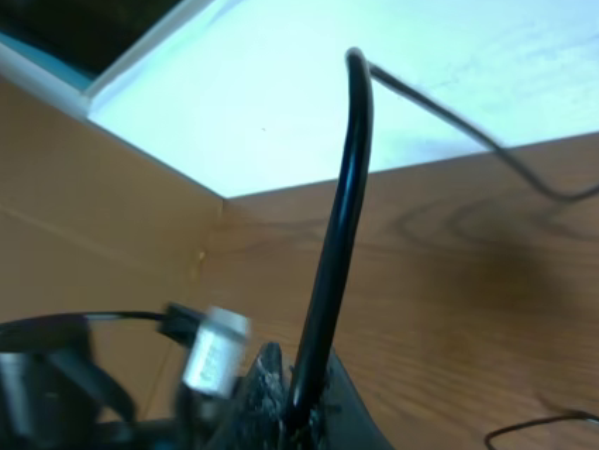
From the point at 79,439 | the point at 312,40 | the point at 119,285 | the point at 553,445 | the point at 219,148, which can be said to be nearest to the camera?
the point at 79,439

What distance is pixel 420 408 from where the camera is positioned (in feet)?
1.726

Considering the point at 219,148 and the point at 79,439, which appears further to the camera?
the point at 219,148

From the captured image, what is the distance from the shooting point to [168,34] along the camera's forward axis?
23.36 inches

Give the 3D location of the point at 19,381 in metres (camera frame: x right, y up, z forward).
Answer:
(-0.148, -0.083, 0.236)

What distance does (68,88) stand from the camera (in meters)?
0.841

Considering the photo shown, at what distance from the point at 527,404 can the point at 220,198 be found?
772mm

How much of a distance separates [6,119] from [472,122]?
76.4 centimetres

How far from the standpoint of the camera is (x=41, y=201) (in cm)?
81.8

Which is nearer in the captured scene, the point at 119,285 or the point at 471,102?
the point at 471,102

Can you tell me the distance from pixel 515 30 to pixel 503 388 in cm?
35.1

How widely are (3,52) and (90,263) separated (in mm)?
407

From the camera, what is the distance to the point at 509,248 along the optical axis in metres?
0.534

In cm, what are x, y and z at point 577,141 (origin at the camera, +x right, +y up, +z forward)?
(32.0, 9.6, 53.2)

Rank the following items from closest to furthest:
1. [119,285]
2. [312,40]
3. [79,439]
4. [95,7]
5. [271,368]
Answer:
[271,368] → [79,439] → [312,40] → [95,7] → [119,285]

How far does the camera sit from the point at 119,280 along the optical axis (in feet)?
2.987

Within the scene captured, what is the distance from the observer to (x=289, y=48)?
21.02 inches

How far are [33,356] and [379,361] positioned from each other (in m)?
0.442

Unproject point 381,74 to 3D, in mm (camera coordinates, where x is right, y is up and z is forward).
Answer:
(94, 174, 528)

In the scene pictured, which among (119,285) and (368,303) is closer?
(368,303)

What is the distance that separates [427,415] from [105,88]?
69.7 centimetres

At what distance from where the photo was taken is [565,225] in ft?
1.645

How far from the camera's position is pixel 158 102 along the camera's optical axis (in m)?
0.741
